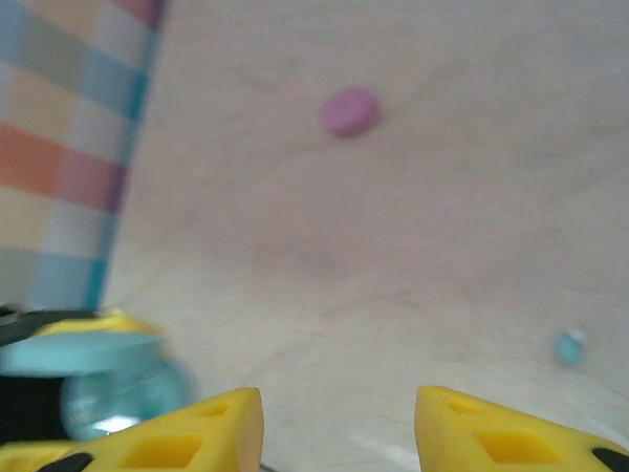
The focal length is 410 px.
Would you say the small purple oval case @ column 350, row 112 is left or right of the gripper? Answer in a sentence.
To bring the tool in line with the small purple oval case @ column 350, row 112, nudge it right.
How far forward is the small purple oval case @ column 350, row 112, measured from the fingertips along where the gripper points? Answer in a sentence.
In the pointing direction, the distance still to close between the jaws and the small purple oval case @ column 350, row 112 is 14.8 in.
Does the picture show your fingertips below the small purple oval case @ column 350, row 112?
Yes.
